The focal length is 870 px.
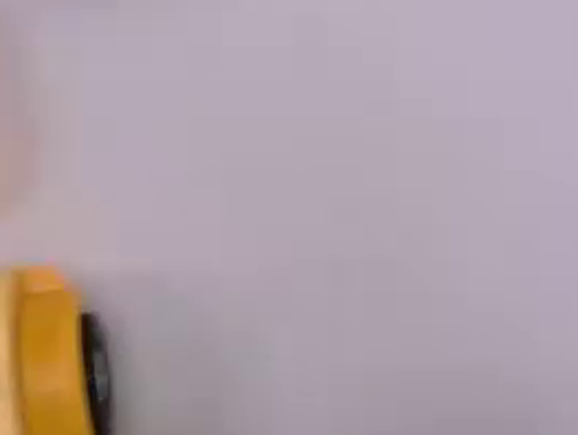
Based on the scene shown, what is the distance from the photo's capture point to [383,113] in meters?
0.215

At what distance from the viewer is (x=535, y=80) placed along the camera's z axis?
0.222 metres

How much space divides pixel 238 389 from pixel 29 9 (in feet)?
0.353

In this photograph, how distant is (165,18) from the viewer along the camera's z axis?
0.215 metres

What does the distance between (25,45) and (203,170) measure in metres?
0.055

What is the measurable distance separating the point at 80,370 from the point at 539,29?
14.4cm

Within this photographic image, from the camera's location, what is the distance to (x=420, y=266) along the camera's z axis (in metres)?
0.206

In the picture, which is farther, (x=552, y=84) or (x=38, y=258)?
(x=552, y=84)

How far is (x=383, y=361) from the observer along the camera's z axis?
0.652 ft

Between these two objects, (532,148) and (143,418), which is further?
(532,148)

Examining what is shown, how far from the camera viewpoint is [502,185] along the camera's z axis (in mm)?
213

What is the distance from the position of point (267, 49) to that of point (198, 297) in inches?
2.56

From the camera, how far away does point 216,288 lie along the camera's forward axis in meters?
0.199

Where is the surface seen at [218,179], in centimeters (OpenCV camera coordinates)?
(-1.7, -0.9, 20.6)

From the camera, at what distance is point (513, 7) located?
0.744ft

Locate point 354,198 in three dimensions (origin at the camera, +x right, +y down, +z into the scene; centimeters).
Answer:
(1.5, -0.5, 20.8)

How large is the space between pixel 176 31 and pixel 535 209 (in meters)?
0.097

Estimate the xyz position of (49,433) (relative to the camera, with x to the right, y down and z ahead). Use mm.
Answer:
(-45, 40, 158)

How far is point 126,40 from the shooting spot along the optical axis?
21.3cm

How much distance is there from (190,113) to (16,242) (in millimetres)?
52
